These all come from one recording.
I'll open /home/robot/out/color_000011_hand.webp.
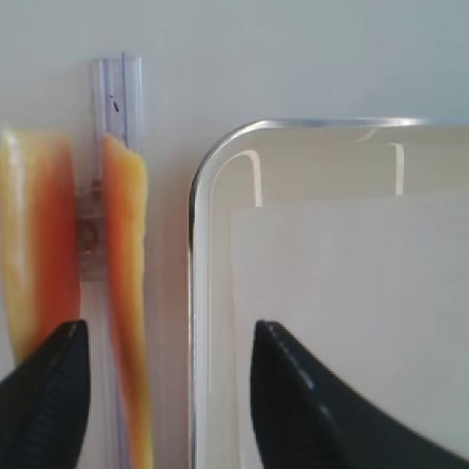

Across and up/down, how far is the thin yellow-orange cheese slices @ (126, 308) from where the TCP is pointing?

For a straight-on approach to the thin yellow-orange cheese slices @ (126, 308), shift the end effector 0.011 m left and 0.009 m up.

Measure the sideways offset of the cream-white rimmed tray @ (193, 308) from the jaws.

The sideways correction needed to align the end effector with the cream-white rimmed tray @ (193, 308) is 0.011 m right.

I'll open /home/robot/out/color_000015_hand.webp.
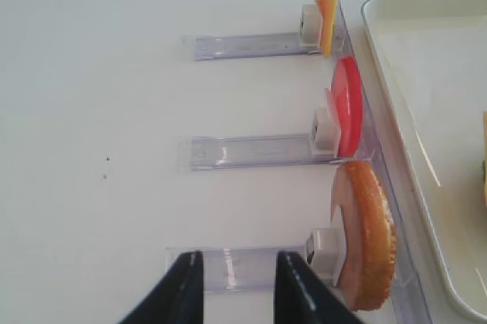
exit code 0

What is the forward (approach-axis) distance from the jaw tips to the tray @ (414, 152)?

The approach depth from the fingertips to the tray @ (414, 152) is about 0.266 m.

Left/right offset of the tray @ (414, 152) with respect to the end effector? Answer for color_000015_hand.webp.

The off-center distance of the tray @ (414, 152) from the gripper centerline is 0.161 m right.

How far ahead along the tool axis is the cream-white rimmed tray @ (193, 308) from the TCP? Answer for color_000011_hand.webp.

Projected onto the approach axis, the distance from the fingertips to the cream-white rimmed tray @ (193, 308) comes to 0.085 m.

